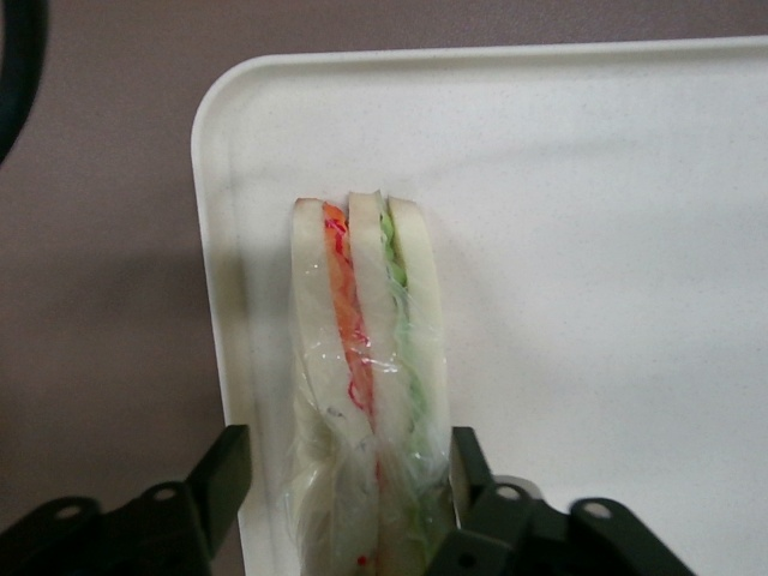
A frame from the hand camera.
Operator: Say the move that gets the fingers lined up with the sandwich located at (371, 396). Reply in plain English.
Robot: Lining the jaws up with the sandwich located at (371, 396) requires a translation of 0.7 centimetres right and 2.2 centimetres up.
